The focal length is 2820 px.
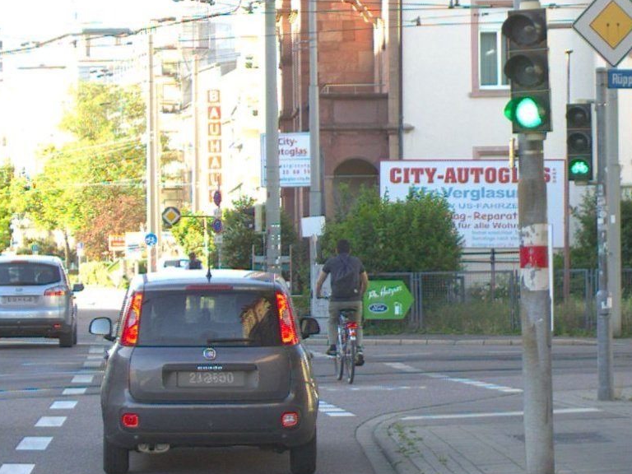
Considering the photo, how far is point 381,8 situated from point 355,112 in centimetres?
606

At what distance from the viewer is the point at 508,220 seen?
65453mm

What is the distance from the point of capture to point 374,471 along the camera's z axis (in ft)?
70.1

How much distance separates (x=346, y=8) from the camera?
78095 millimetres

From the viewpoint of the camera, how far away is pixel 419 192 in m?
65.6

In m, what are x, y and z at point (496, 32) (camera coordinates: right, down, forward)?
(4.64, -5.22, 72.69)

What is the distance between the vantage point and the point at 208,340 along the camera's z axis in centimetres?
2032

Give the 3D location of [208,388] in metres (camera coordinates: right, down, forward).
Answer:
(-0.77, 1.08, 20.30)

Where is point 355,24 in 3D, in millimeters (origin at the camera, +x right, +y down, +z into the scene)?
(1087, -5831, 78048)

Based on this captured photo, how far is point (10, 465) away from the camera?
21.6 m

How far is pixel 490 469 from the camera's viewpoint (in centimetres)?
2065

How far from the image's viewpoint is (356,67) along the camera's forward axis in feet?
256

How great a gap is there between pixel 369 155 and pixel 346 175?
18.9 feet

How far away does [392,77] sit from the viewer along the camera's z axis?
256ft

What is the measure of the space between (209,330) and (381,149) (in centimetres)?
5249

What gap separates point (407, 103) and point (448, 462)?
170ft
